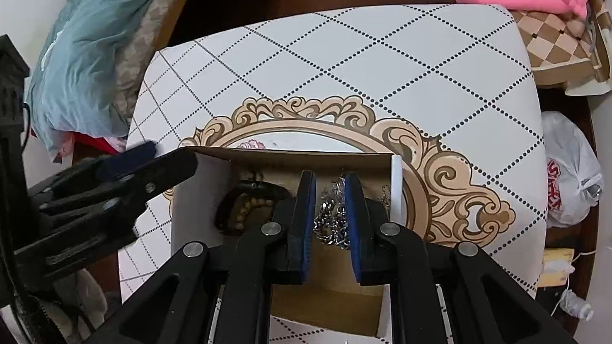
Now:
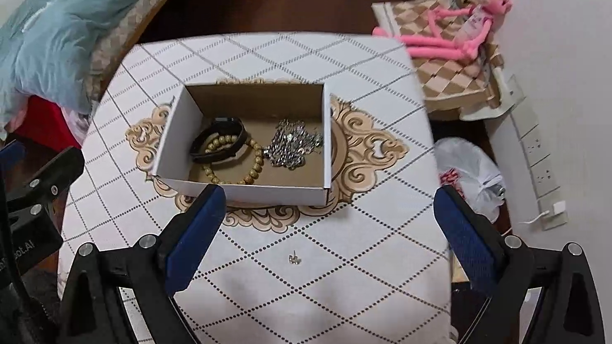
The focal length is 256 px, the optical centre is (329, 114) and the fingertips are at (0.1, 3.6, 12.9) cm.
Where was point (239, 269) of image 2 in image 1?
out of view
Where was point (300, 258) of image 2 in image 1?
out of view
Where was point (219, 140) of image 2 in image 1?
[251, 203]
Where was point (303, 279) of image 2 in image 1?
out of view
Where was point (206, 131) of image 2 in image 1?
[233, 191]
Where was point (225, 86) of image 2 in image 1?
[246, 149]
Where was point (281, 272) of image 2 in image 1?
out of view
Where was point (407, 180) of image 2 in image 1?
[505, 264]
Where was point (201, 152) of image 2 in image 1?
[232, 217]
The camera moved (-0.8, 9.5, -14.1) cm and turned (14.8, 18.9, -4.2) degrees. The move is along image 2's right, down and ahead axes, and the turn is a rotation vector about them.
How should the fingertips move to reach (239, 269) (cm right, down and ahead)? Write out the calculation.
Match in image 1: out of view, so can't triangulate
Depth by eye ≈ 22.6 cm
Right of the camera ≈ -9.7 cm
Down from the camera ≈ 16.7 cm
From the fingertips = (right, down, depth) − fingertips = (-9.7, 16.7, 22.6) − (0.1, 3.6, 12.9) = (-9.8, 13.1, 9.7) cm
Between the fingers? no
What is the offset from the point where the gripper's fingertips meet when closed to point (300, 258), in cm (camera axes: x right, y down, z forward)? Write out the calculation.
Match in image 1: out of view, so can't triangulate
Depth by eye ≈ 23.8 cm
Right of the camera ≈ -3.1 cm
Down from the camera ≈ 15.2 cm
From the fingertips = (right, down, depth) − fingertips = (-3.1, 15.2, 23.8) − (0.1, 3.6, 12.9) = (-3.2, 11.6, 10.9) cm
Between the fingers? no
